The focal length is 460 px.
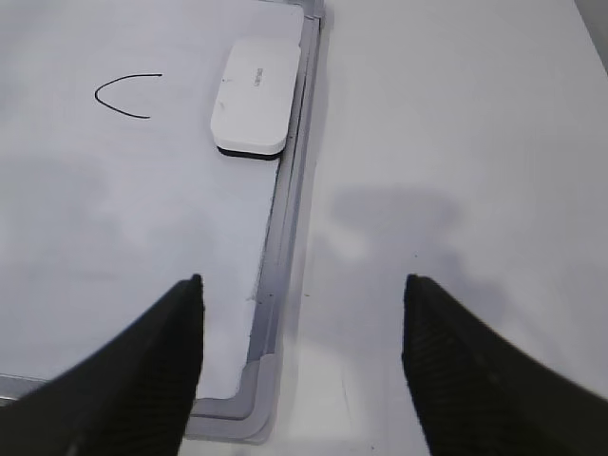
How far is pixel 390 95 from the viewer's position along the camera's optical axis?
1.488 feet

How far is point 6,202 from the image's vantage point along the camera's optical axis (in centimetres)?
34.1

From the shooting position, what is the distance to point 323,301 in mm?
327

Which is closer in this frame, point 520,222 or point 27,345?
point 27,345

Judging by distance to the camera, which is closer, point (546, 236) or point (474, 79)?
point (546, 236)

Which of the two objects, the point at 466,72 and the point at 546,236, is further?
the point at 466,72

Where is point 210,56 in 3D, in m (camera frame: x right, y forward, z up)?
(-0.092, 0.451, 0.148)

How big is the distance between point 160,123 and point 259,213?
12.5cm

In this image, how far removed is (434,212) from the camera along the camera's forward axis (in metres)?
0.379

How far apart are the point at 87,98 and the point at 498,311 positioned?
1.225 ft

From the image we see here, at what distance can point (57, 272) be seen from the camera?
31.4 cm

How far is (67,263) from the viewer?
1.044ft

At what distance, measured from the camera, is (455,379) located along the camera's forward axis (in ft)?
0.286

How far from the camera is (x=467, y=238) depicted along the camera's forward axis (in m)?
0.367

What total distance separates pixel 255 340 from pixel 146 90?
9.85 inches

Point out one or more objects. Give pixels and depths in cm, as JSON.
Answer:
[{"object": "eraser", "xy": [254, 94], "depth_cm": 38.0}, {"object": "blackboard", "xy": [275, 284], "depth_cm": 32.2}]

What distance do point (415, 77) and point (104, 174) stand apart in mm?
306

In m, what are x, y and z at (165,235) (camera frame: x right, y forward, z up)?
(-0.101, 0.337, -0.018)
